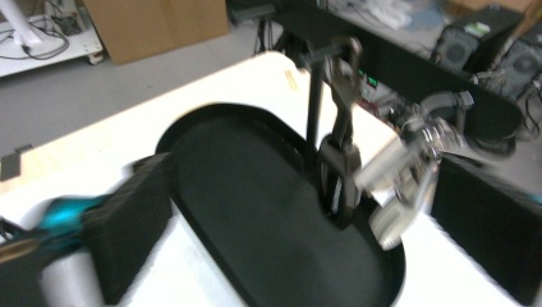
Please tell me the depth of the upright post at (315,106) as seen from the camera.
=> About 9.4 in.
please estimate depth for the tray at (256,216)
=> About 11.2 in.
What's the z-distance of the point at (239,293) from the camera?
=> About 8.8 in.
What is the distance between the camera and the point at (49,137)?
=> About 46.8 in.
